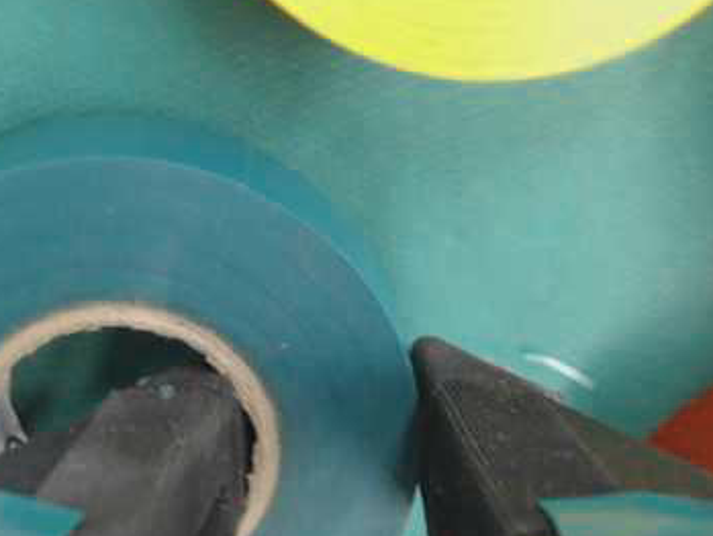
greater camera distance (pixel [456, 43], pixel [591, 277]): pixel [591, 277]
camera-to-pixel [468, 25] distance (inches): 6
depth of pixel [587, 201] (inches): 7
